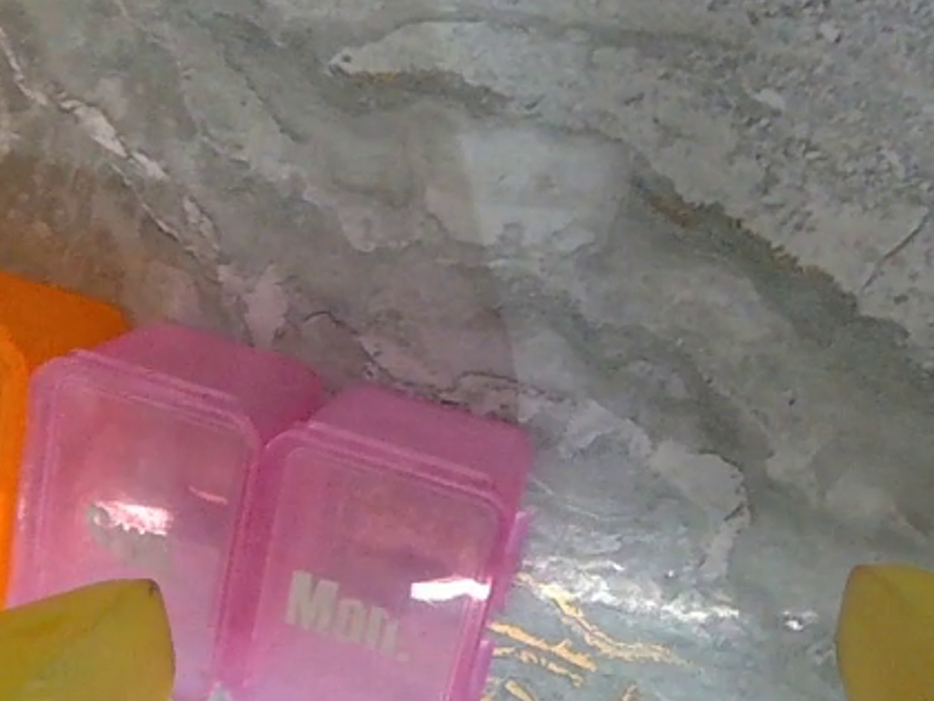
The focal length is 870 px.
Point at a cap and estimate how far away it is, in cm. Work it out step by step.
Location: (152, 423)
Edge pixels: (25, 452), (234, 529)
Apparent span = sqrt((234 - 25)**2 + (529 - 452)**2) = 223 px
Actual span ~ 2.6 cm
Depth = focal length * actual span / apparent span = 870 * 2.6 / 223 = 10.1 cm
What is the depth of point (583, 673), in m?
0.118
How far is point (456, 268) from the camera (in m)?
0.109
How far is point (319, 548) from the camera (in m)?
0.096
